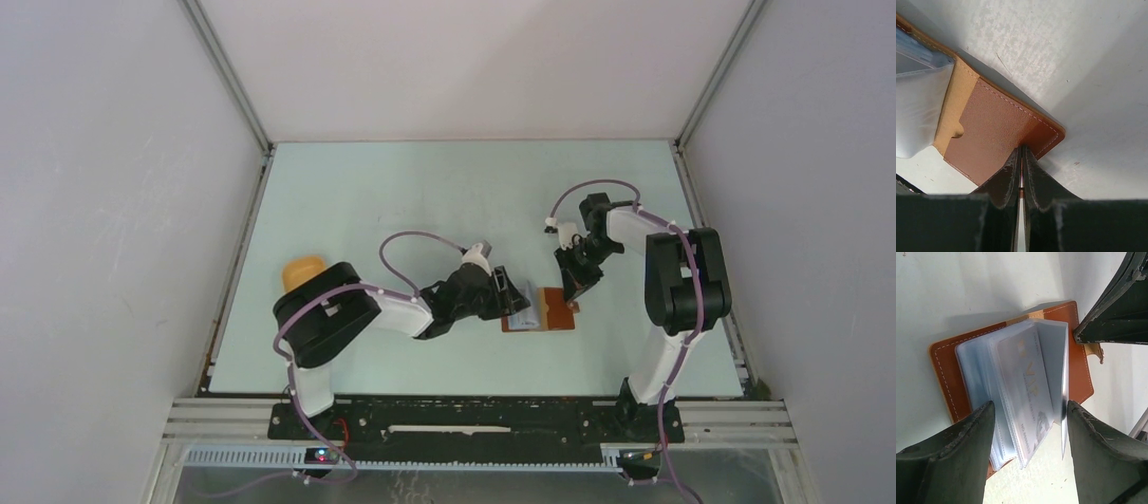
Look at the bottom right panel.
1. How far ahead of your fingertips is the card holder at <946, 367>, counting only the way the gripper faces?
0.009 m
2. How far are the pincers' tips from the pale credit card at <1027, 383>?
0.016 m
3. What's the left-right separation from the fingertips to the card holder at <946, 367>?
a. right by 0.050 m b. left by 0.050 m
b. left by 0.050 m
